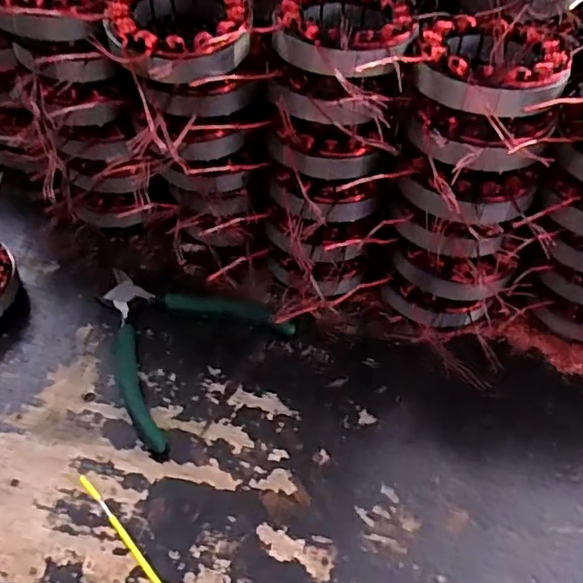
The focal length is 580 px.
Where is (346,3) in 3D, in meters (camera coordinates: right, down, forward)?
(0.035, -0.186, 0.375)

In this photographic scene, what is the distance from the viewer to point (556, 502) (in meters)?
0.35

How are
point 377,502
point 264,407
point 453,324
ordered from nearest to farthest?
point 377,502
point 264,407
point 453,324

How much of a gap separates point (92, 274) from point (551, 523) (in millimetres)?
361

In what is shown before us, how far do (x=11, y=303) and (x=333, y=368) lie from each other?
0.24 meters

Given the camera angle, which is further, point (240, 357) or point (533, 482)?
point (240, 357)

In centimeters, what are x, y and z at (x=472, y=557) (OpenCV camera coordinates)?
(10.3, 15.1, 33.2)

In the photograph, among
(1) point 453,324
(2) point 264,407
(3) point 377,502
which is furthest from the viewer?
(1) point 453,324

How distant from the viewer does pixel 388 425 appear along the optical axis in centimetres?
38.3

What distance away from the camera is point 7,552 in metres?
0.32

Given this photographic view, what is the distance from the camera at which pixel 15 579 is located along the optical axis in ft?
1.02

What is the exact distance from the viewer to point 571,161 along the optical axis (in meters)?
0.34

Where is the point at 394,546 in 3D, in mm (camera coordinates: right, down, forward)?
(59, 146, 333)

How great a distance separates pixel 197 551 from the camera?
1.064ft

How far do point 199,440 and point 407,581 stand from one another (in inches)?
5.77

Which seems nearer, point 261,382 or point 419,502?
point 419,502

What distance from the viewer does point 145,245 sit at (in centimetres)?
48.0

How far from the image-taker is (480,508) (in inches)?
13.84

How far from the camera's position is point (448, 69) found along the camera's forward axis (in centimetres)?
31.7

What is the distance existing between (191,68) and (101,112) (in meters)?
0.11

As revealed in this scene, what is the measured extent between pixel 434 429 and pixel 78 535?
8.88 inches

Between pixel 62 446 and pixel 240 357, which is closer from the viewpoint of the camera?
pixel 62 446

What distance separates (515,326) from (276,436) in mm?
196
